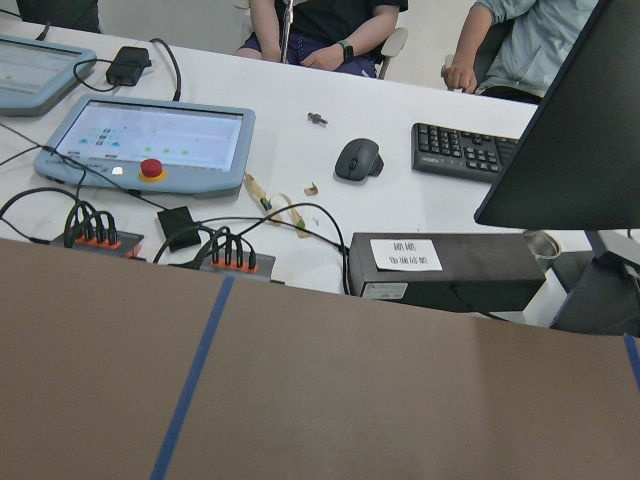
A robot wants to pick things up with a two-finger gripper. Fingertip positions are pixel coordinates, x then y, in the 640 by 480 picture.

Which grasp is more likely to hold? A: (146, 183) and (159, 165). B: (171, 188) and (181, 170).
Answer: A

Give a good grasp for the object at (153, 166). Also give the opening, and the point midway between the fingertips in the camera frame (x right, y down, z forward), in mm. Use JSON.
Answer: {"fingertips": [[137, 166], [167, 182]], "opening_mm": 56, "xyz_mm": [-239, -90, 653]}

